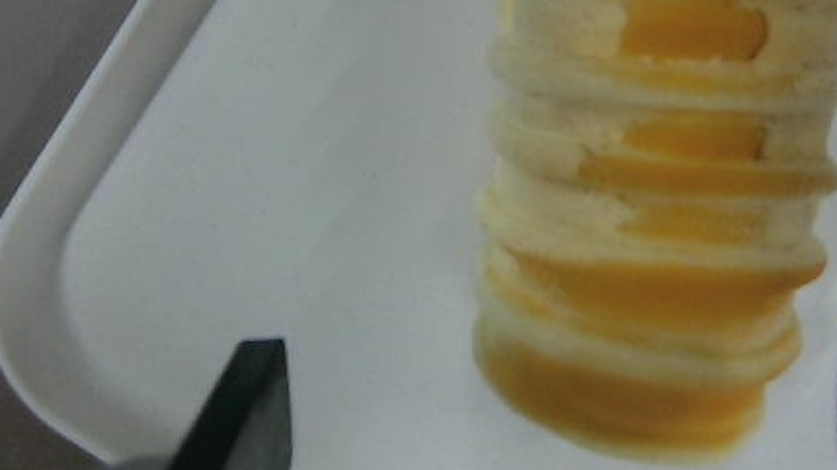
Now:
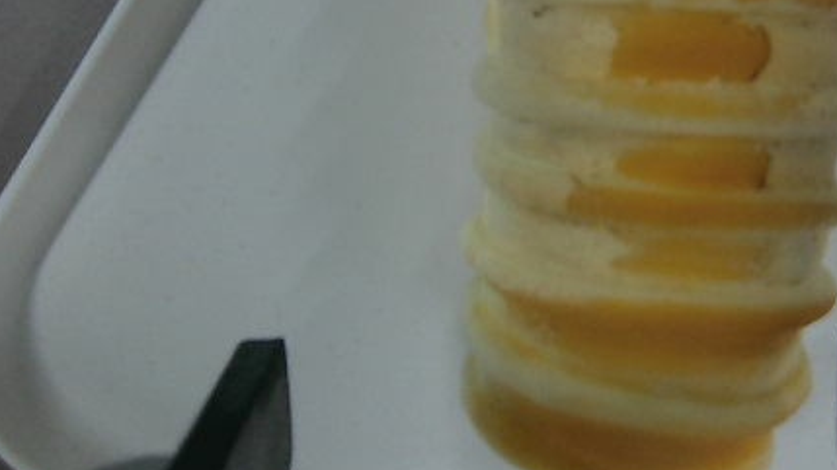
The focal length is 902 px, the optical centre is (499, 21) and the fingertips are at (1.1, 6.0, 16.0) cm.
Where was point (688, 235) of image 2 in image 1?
[690, 202]
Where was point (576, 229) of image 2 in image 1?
[586, 195]
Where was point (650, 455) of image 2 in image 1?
[653, 407]
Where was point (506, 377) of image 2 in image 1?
[517, 333]
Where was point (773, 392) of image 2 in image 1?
[766, 350]
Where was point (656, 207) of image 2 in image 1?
[660, 176]
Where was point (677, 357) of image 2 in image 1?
[679, 315]
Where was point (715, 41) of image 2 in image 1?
[716, 23]
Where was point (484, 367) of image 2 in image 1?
[496, 324]
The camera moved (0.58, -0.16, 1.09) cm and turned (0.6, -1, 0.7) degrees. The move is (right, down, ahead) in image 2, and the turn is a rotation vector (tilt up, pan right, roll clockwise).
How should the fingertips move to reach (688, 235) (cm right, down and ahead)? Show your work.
In image 1: (690, 202)
Lens distortion: small
Without the rotation = (690, 202) rotated by (-0.6, 1, -0.7) degrees = (709, 210)
Shift in y = 210 - 235 = -25 px
Pixels from centre = 210 - 21 = 189 px
Depth = (focal length * move down - pixels from centre * move ahead) / shift = (902 * (-0.16) - 189 * 1.09) / (-25) = (-144.32 - 206.01) / (-25) = -350.33 / (-25) = 14.0 cm
Right of the camera = (x - centre x) * depth / focal length = (688 - 499) * 14.0 / 902 = 2.9 cm
Down from the camera = (y - centre y) * depth / focal length = (235 - 21) * 14.0 / 902 = 3.3 cm
From the fingertips = (right, down, depth) - fingertips = (2.9, 3.3, 14.0) - (1.1, 6.0, 16.0) = (1.8, -2.7, -2.0) cm
Is that point where the fingertips would close? no
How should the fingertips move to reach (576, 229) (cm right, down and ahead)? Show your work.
In image 1: (586, 195)
Lens distortion: small
Without the rotation = (586, 195) rotated by (-0.6, 1, -0.7) degrees = (604, 204)
Shift in x = 604 - 576 = 28 px
Pixels from centre = 604 - 499 = 105 px
Depth = (focal length * move right - pixels from centre * move ahead) / shift = (902 * 0.58 - 105 * 1.09) / 28 = (523.16 - 114.45) / 28 = 408.71 / 28 = 14.6 cm
Right of the camera = (x - centre x) * depth / focal length = (576 - 499) * 14.6 / 902 = 1.2 cm
Down from the camera = (y - centre y) * depth / focal length = (229 - 21) * 14.6 / 902 = 3.4 cm
From the fingertips = (right, down, depth) - fingertips = (1.2, 3.4, 14.6) - (1.1, 6.0, 16.0) = (0.1, -2.6, -1.4) cm
Is that point where the fingertips would close? no
